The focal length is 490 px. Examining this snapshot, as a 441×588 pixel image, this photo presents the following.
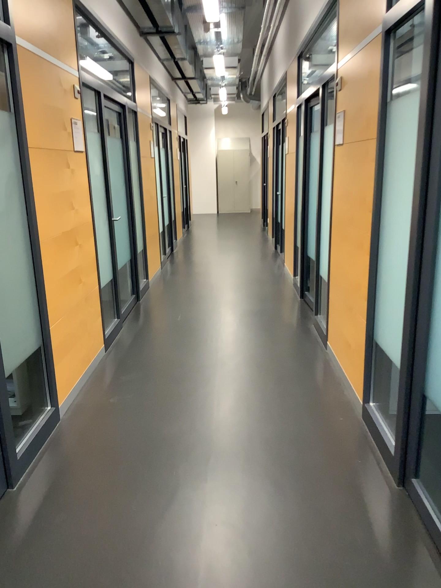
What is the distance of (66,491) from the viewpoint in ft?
7.45

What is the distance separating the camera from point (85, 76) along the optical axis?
347 cm

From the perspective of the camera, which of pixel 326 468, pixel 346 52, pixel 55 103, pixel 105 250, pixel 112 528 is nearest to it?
pixel 112 528

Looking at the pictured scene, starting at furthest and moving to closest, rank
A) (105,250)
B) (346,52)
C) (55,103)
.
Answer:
(105,250), (346,52), (55,103)

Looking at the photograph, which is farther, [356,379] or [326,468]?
[356,379]

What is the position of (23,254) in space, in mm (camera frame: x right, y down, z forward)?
(-1005, -167, 2488)

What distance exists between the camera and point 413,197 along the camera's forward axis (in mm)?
1924

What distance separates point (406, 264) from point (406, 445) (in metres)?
0.81

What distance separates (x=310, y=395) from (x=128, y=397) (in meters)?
1.18

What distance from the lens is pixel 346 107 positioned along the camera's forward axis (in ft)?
10.2

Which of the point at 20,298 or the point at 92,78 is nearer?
the point at 20,298

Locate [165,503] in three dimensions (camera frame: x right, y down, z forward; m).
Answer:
(-0.24, 0.96, 2.17)

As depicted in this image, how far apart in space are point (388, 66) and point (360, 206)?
79cm

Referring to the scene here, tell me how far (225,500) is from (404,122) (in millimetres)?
1829

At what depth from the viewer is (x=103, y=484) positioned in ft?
7.58

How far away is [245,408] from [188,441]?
485 mm

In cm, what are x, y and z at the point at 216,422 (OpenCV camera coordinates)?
(-2, 79, 284)

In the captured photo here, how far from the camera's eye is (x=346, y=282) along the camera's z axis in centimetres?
325

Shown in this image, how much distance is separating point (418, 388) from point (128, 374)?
2.13 metres

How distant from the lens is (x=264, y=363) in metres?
3.68

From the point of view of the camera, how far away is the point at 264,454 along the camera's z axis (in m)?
2.51

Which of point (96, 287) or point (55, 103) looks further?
point (96, 287)

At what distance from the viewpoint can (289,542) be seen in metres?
1.93
